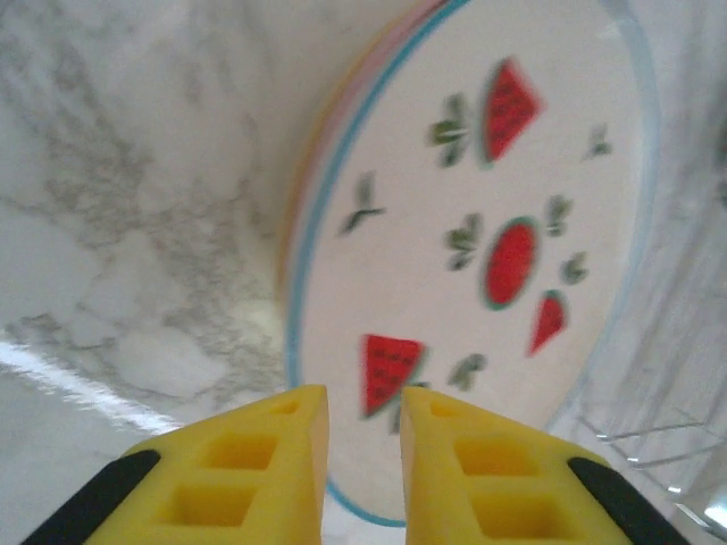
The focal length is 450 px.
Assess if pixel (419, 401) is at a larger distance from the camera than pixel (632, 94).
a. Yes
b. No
b. No
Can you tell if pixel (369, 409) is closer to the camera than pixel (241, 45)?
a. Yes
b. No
b. No
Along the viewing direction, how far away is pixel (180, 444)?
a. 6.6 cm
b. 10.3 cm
a. 6.6 cm
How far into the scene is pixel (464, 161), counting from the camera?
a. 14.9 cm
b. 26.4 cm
a. 14.9 cm
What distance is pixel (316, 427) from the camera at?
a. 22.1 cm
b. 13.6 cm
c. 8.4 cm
c. 8.4 cm
